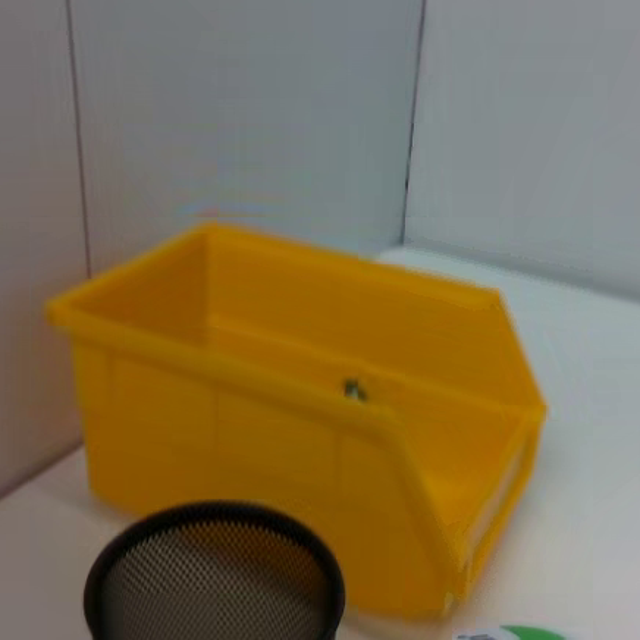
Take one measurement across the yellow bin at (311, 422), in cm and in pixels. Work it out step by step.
True span ≈ 23.6 cm
Edge pixels: (74, 365), (530, 477)
Span in pixels = sqrt((530 - 74)^2 + (477 - 365)^2) = 470 px
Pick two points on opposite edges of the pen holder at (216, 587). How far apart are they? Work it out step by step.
True span ≈ 8.3 cm
Edge pixels: (90, 571), (339, 571)
Span in pixels = 339 - 90 = 249 px
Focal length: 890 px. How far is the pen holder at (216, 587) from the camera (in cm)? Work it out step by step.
Depth = focal length * true span / span in pixels = 890 * 8.3 / 249 = 29.7 cm
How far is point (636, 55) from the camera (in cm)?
70.0
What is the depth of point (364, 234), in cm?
79.6
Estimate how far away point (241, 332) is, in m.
0.53
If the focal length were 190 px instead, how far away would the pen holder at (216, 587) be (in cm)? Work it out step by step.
Depth = focal length * true span / span in pixels = 190 * 8.3 / 249 = 6.3 cm
